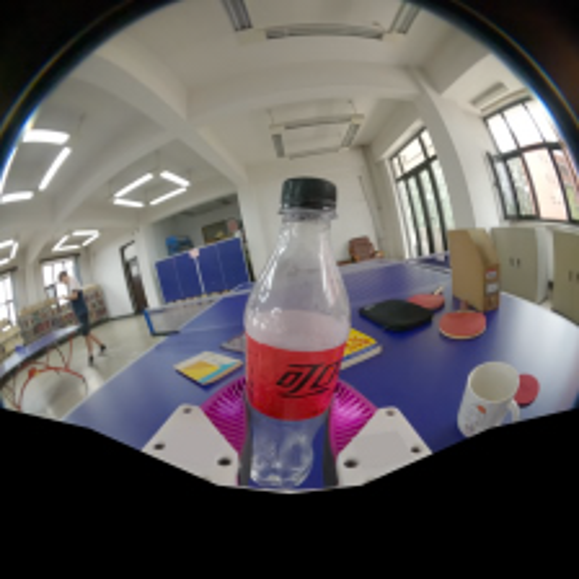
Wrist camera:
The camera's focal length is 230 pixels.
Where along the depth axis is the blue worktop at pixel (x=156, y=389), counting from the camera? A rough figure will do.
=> Roughly 52 centimetres.
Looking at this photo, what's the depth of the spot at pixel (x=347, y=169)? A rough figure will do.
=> 576 centimetres, roughly.
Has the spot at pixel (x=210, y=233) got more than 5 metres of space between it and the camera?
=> yes
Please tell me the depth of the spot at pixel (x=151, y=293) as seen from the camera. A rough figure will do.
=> About 673 centimetres from the camera.
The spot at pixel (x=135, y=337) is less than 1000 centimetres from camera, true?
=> yes
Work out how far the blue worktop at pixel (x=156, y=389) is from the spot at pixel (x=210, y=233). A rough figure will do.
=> It's about 874 centimetres.
